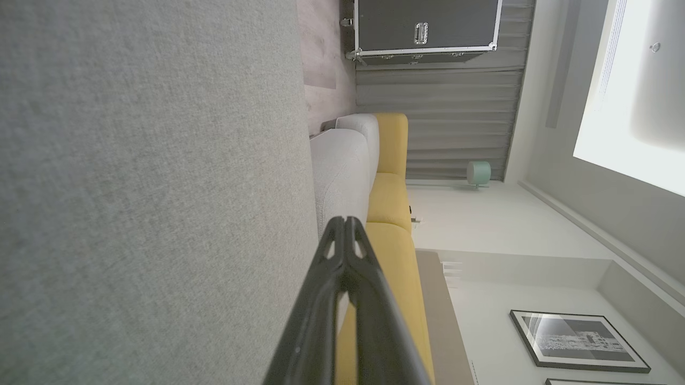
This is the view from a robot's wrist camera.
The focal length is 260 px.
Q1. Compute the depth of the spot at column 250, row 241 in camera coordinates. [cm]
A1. 21.0

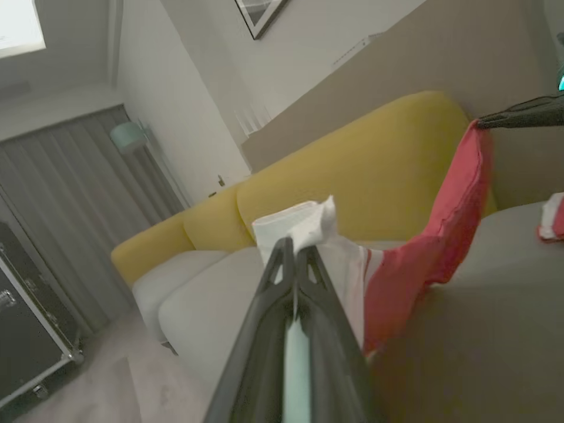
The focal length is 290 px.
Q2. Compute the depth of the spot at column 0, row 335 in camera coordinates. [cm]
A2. 171.3

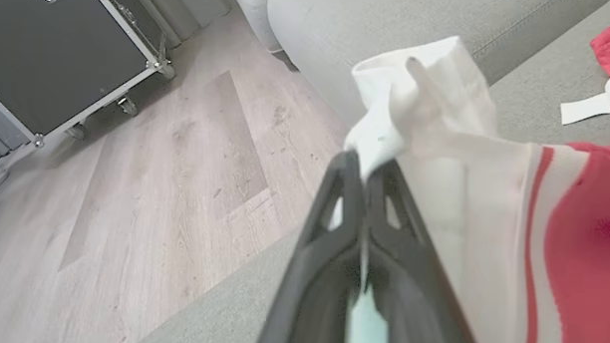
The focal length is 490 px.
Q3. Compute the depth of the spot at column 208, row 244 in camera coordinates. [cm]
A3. 125.5

